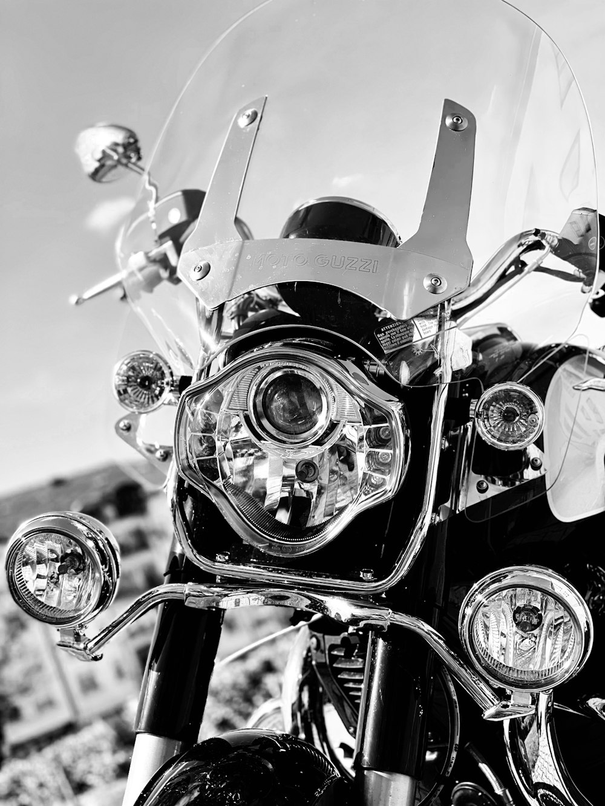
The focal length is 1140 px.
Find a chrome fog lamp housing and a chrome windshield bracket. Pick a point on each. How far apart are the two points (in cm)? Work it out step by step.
Chrome fog lamp housing: pixel (526, 629), depth ≈ 104.4 cm
Chrome windshield bracket: pixel (337, 259), depth ≈ 110.4 cm
Offset in the image plane ≈ 38.6 cm
Depth offset = 110.4 - 104.4 = 6.0 cm
Straight-line distance = √(offset in the image plane² + depth offset²) = √(38.6² + 6.0²) = 39.1 cm
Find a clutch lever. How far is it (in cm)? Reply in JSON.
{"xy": [138, 273], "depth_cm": 136.6}
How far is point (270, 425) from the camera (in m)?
1.087
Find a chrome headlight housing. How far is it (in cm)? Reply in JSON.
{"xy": [291, 445], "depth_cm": 108.1}
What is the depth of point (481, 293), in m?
1.159
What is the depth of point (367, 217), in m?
1.168
